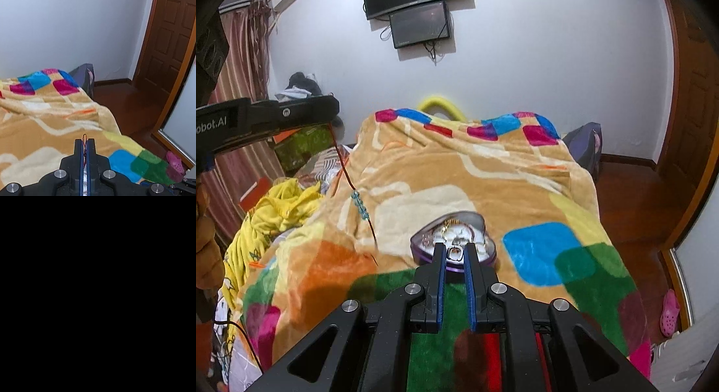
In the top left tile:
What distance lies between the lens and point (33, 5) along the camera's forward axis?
3.526 ft

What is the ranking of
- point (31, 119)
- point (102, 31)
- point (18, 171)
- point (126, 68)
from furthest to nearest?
1. point (126, 68)
2. point (102, 31)
3. point (31, 119)
4. point (18, 171)

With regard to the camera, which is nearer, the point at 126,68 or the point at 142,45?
the point at 142,45

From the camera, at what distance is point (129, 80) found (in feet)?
7.798

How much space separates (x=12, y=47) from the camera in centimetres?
115.5

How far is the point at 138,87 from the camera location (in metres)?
2.250

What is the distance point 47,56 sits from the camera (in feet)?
4.649

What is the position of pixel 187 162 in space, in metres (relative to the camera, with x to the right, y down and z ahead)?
(0.788, 0.540, 1.086)

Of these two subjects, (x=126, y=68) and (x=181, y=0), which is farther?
(x=126, y=68)

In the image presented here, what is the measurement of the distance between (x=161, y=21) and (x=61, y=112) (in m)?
1.824

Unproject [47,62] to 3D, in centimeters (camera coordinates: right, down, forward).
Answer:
(-49.5, -36.1, 145.5)

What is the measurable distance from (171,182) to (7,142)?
42.4cm

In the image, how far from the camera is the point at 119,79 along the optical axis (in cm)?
228.0

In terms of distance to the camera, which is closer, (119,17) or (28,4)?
(28,4)

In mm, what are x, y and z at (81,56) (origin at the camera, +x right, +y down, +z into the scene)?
(-177, -467, 1664)

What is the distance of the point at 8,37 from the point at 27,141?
45.18 inches

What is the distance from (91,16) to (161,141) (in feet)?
4.674

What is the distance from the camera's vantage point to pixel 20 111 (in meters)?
0.528

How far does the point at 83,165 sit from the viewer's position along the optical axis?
0.303 feet

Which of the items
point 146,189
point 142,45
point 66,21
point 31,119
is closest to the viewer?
point 146,189

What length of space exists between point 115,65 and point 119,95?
423mm

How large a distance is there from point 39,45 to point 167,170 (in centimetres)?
138.6

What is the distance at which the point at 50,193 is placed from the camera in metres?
0.061
